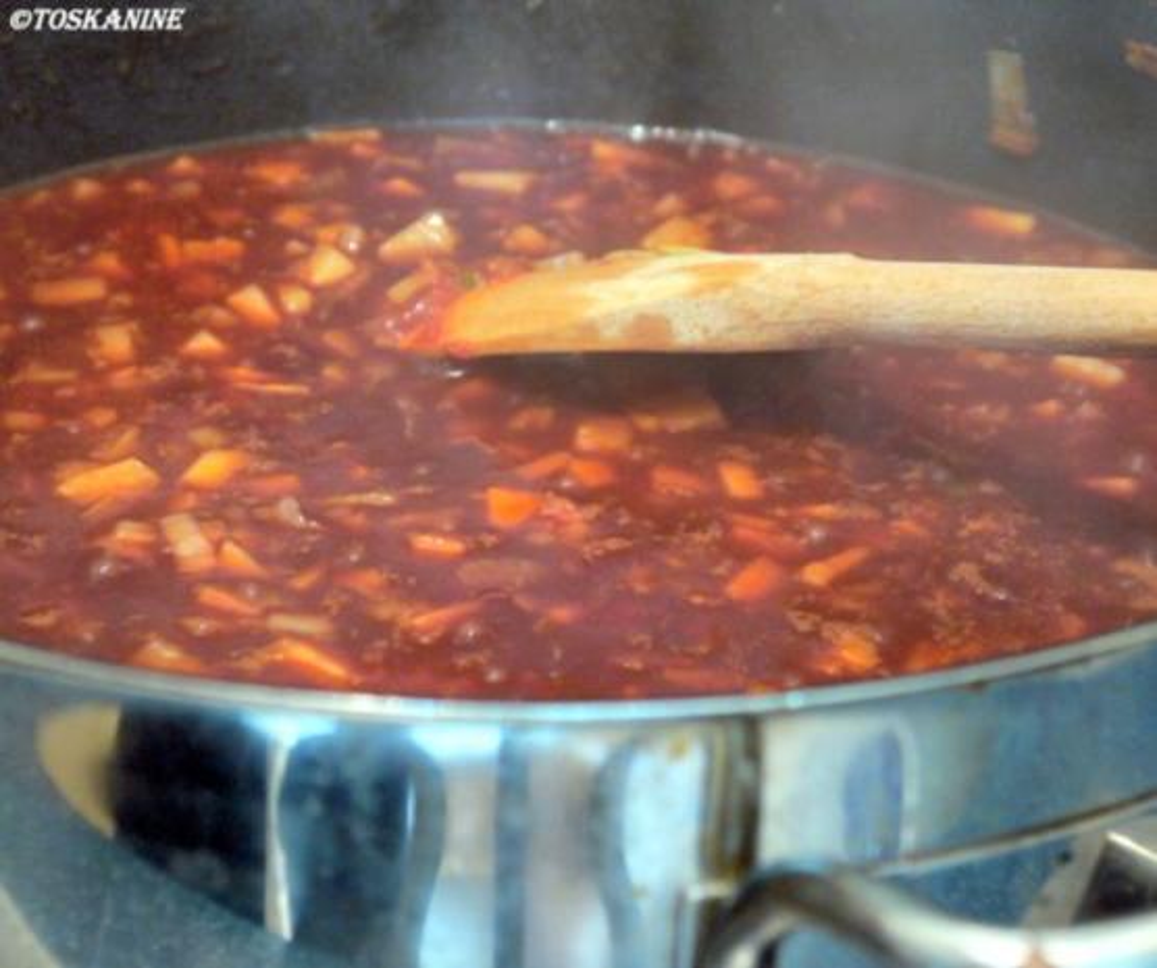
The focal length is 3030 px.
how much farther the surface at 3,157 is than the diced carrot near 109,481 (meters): 0.13
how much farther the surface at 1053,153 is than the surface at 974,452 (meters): 0.12
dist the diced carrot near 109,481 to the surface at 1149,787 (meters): 0.19
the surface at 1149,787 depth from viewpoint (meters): 0.44
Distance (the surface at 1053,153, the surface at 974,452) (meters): 0.14
